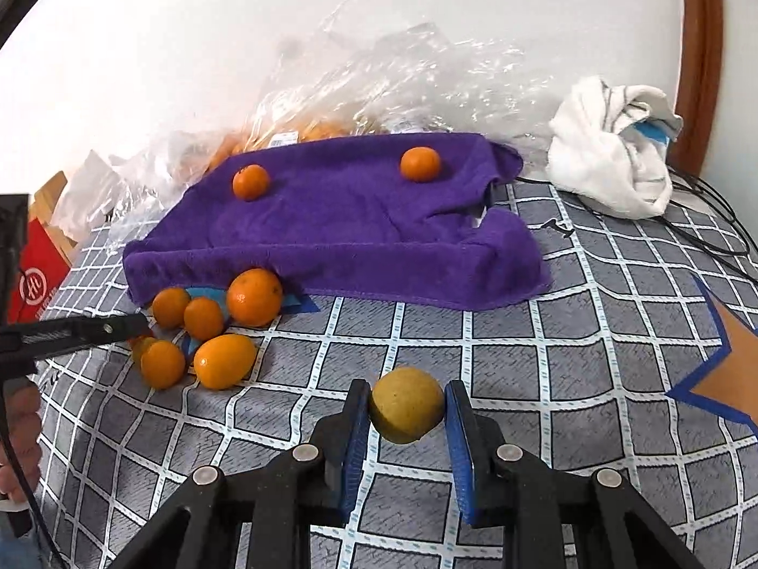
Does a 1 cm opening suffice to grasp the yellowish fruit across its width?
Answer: No
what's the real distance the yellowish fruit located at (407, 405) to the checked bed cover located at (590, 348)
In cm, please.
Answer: 12.2
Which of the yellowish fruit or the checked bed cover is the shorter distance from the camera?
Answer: yellowish fruit
